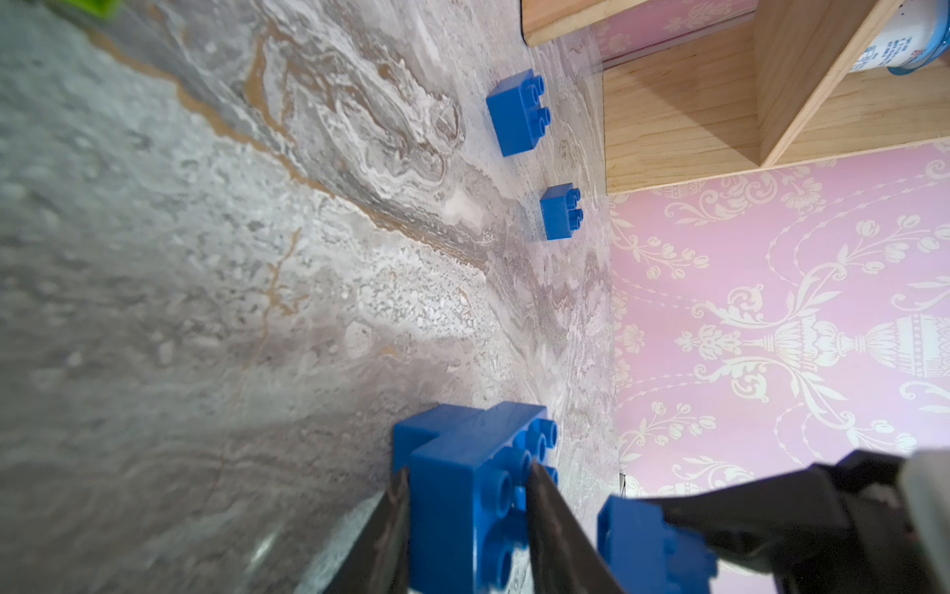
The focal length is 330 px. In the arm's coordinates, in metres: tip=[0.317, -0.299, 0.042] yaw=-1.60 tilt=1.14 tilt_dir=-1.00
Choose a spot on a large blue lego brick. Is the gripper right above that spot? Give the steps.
Large blue lego brick: at (519, 116)
Going straight down, the gripper lands at: (472, 480)
Error right in the picture ≈ 0.078 m
Error up in the picture ≈ 0.144 m
Picture right, in the arm's axes = (cos(yaw), sin(yaw)) = (cos(-1.60), sin(-1.60)) = (-0.029, -1.000)
Picture up, in the arm's axes = (-sin(yaw), cos(yaw)) = (1.000, -0.029)
Move = error right × picture right + error up × picture up = 0.078 × (-0.029, -1.000) + 0.144 × (1.000, -0.029) = (0.142, -0.082) m
Goal = tip + move = (0.317, -0.299) + (0.142, -0.082) = (0.459, -0.381) m
Length of the move = √(0.142² + (-0.082)²) = 0.164 m
Lined up (within 0.02 m)? 0.164 ≥ 0.02, so no
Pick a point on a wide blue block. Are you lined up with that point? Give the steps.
Wide blue block: at (562, 215)
Going straight down, the gripper lands at: (472, 480)
Error right in the picture ≈ 0.167 m
Error up in the picture ≈ 0.116 m
Picture right, in the arm's axes = (cos(yaw), sin(yaw)) = (cos(-1.60), sin(-1.60)) = (-0.029, -1.000)
Picture up, in the arm's axes = (-sin(yaw), cos(yaw)) = (1.000, -0.029)
Move = error right × picture right + error up × picture up = 0.167 × (-0.029, -1.000) + 0.116 × (1.000, -0.029) = (0.111, -0.170) m
Goal = tip + move = (0.317, -0.299) + (0.111, -0.170) = (0.428, -0.469) m
Length of the move = √(0.111² + (-0.170)²) = 0.203 m
Lined up (within 0.02 m)? 0.203 ≥ 0.02, so no
